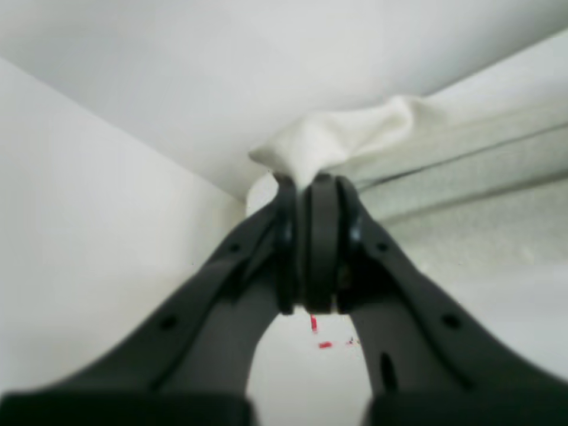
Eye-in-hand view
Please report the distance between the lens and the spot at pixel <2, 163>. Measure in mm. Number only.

491

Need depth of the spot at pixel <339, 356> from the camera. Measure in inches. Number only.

19.0

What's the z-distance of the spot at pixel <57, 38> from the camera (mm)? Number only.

501

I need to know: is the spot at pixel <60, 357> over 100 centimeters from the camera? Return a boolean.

False

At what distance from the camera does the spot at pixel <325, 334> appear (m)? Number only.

0.513

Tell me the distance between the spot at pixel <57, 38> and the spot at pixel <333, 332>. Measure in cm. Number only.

60.7

